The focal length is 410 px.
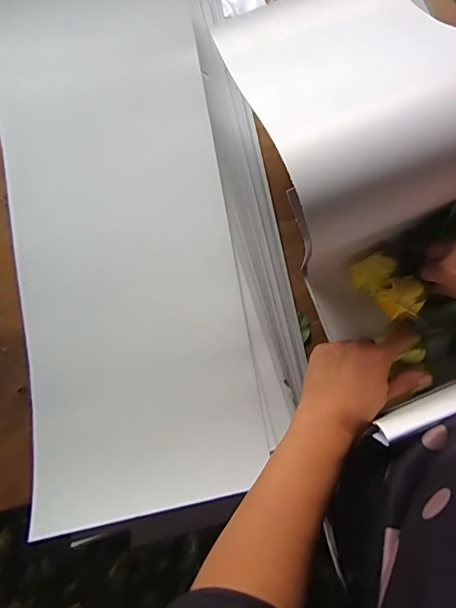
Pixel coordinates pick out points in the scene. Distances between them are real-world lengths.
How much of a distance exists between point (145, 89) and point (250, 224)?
205 mm

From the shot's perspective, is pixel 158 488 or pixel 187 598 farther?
pixel 158 488

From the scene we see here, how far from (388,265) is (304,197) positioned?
134 mm

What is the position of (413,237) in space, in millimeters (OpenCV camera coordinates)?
(188, -69, 387)

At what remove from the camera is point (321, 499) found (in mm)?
299

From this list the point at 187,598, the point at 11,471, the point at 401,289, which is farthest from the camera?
the point at 11,471

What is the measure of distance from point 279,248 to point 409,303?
166mm

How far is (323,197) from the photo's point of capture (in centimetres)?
29.3

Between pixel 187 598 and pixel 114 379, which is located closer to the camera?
pixel 187 598

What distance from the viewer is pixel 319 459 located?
0.308 m

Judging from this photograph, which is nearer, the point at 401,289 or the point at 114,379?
the point at 401,289

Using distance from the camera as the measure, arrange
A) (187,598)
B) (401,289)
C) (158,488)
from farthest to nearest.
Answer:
(158,488) → (401,289) → (187,598)

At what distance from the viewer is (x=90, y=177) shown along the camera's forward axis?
1.516 ft

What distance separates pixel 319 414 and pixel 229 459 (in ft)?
0.427

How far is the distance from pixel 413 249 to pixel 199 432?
10.80 inches

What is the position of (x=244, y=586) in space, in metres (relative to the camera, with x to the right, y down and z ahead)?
(0.012, 0.151, 0.256)

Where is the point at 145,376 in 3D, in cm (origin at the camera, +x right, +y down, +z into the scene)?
(-7.7, 6.6, 44.1)

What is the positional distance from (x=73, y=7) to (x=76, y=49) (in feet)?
0.166

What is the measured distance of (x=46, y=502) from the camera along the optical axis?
15.91 inches

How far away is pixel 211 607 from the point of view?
25.8 cm

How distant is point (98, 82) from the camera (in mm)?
463

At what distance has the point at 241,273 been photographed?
1.399 feet

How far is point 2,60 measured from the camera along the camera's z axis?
1.496ft
